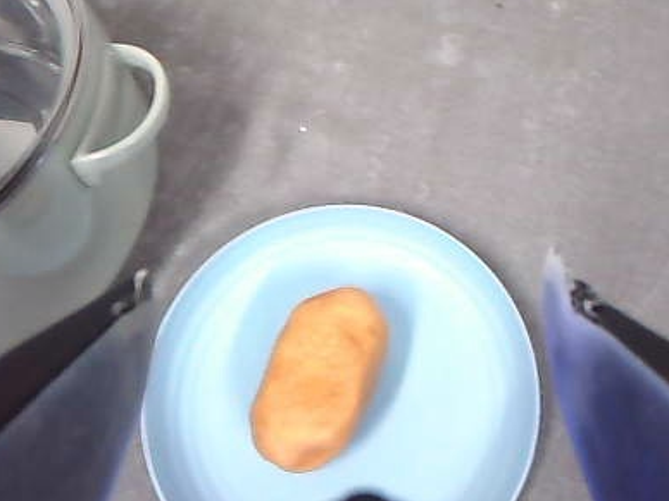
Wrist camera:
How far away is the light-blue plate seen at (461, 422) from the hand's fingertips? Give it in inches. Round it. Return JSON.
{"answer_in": 11}

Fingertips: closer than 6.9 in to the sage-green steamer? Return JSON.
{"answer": false}

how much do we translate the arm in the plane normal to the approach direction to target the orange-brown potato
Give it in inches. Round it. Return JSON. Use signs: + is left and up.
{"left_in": 1, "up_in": -6}

